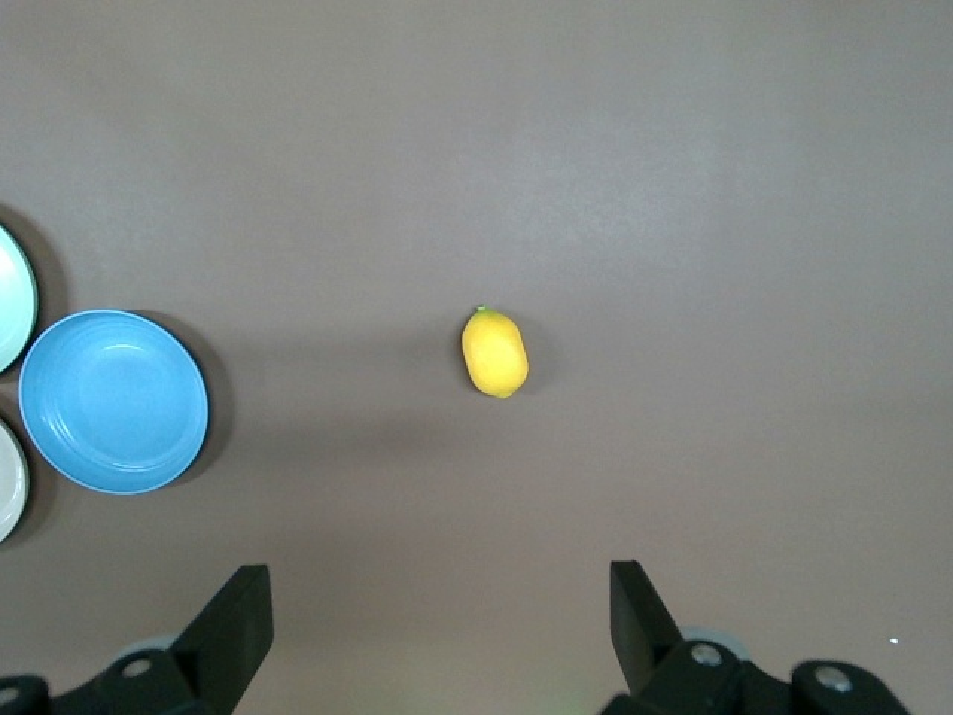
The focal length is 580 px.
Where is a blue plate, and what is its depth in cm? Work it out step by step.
Position in the image: (113, 398)
Opposite edges: (21, 402), (207, 402)
Span in the image = 207 - 21 = 186 px
True span ≈ 19.6 cm
Depth = focal length × true span / span in the image = 580 × 19.6 / 186 = 61.1 cm
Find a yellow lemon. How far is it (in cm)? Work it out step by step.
Position in the image: (495, 353)
Opposite edges: (480, 307), (507, 396)
Span in the image = √((507 - 480)² + (396 - 307)²) = 93 px
True span ≈ 9.0 cm
Depth = focal length × true span / span in the image = 580 × 9.0 / 93 = 56.1 cm
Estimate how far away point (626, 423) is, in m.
0.614
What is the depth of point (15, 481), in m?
0.631
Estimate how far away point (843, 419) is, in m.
0.608
